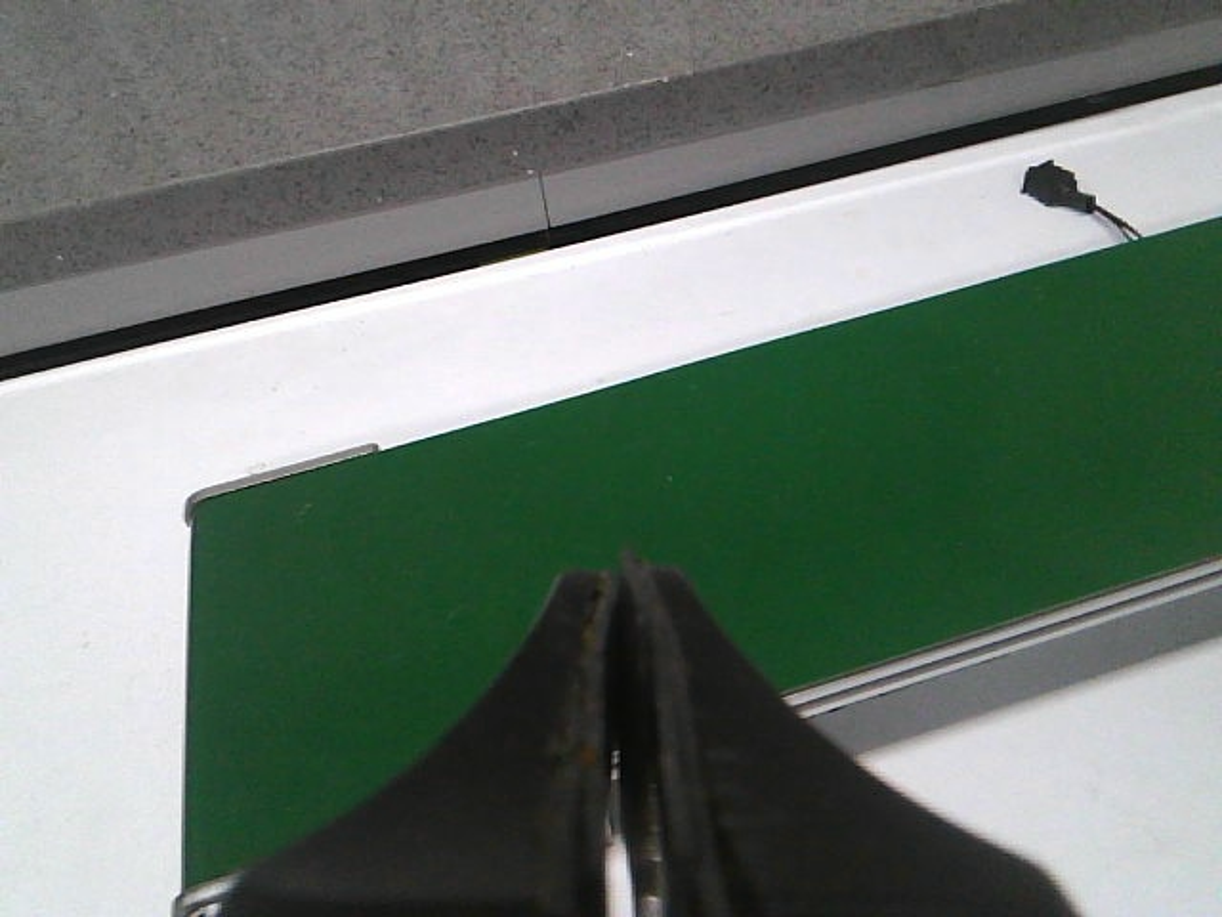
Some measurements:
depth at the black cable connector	54 centimetres
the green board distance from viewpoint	35 centimetres
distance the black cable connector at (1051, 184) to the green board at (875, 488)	29 centimetres
